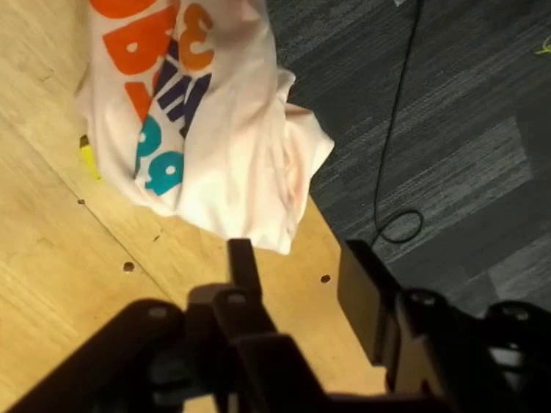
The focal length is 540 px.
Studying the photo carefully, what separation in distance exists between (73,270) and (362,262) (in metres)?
0.30

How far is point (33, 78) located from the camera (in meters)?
0.32

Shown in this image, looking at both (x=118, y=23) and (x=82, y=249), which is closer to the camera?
(x=118, y=23)

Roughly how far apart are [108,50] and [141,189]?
88mm

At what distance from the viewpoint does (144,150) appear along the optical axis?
12.92 inches

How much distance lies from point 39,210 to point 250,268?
265 millimetres

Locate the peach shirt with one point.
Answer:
(236, 138)

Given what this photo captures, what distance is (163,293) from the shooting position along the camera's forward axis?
1.401 ft

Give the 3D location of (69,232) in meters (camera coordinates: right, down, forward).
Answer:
(-0.149, 0.019, 0.375)

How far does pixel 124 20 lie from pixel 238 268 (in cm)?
21.5

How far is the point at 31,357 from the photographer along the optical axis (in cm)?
42.2

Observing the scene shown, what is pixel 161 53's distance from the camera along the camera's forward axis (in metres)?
0.32

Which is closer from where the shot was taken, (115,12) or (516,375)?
(516,375)

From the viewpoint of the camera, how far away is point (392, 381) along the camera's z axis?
137 millimetres

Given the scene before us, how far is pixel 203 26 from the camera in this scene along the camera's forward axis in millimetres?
301

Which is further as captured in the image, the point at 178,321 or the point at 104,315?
the point at 104,315

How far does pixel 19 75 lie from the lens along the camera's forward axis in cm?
31.1

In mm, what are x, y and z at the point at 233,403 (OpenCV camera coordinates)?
(-8, 38, 105)
